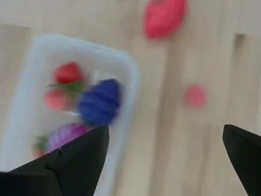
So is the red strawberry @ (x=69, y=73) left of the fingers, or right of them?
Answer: left
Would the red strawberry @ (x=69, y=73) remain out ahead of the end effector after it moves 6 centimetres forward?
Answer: yep
